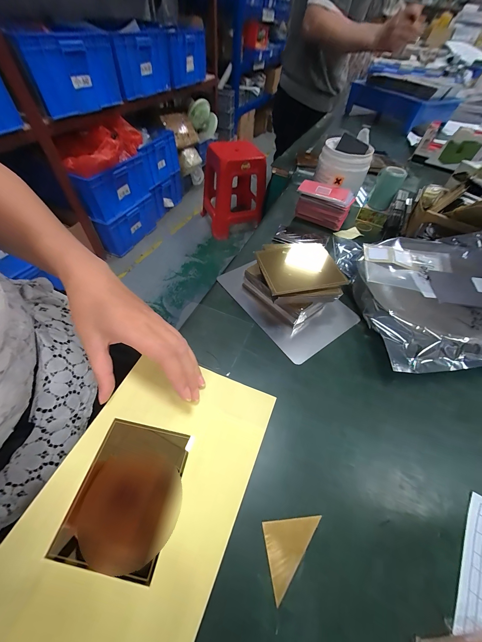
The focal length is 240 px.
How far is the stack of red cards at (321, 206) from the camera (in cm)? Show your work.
Edge pixels: (297, 190), (349, 210)
Physical size ≈ 10.7 cm
Size in the image = √((349 − 297)² + (210 − 190)²) = 56 px
Distance from the camera = focal length × physical size ÷ size in the image = 240 × 10.7 ÷ 56 = 45.9 cm
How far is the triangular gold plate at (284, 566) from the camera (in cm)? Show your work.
Edge pixels: (277, 519), (277, 608)
Physical size ≈ 6.8 cm
Size in the image = 608 − 519 = 89 px
Distance from the camera = focal length × physical size ÷ size in the image = 240 × 6.8 ÷ 89 = 18.3 cm
